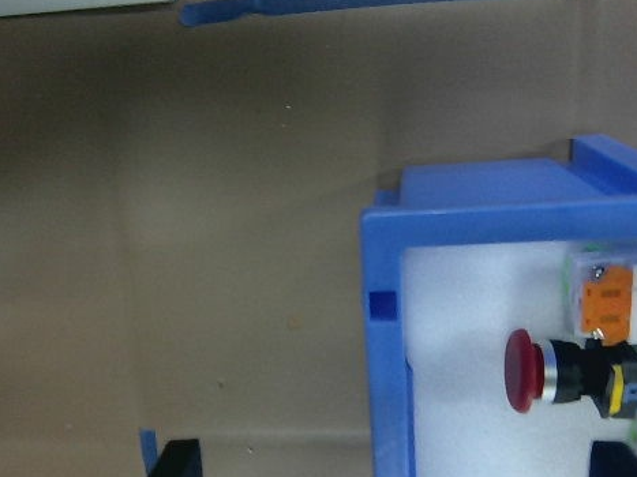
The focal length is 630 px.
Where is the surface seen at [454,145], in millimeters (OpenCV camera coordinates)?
(68, -46, 312)

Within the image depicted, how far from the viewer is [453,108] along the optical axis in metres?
0.31

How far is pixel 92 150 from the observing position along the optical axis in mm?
334

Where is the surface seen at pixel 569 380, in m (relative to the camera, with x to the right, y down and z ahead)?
(0.109, 0.062, 0.271)

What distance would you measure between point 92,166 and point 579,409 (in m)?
0.28

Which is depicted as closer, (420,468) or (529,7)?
(529,7)

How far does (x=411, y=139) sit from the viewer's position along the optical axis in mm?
314

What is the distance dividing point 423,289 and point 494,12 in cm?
13.4

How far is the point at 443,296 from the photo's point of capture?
308 millimetres

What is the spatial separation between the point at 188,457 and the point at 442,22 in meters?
0.24

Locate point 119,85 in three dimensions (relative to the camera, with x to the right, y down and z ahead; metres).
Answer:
(-0.101, -0.078, 0.323)

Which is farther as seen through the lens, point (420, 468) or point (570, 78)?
point (420, 468)

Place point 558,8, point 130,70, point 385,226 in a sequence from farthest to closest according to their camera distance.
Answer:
point 130,70
point 558,8
point 385,226

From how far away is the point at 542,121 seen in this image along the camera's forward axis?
0.999 ft

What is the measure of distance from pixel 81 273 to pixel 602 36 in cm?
29.3

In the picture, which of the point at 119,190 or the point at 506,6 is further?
the point at 119,190

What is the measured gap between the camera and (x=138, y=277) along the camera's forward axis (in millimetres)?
350

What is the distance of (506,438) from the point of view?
32.4 centimetres

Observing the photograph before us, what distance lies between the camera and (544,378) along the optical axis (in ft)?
0.89

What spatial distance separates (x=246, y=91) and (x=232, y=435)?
19.7 cm

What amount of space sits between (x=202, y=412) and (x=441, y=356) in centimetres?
14.6

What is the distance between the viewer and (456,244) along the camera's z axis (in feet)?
0.60

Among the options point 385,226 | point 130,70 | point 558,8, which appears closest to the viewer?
point 385,226
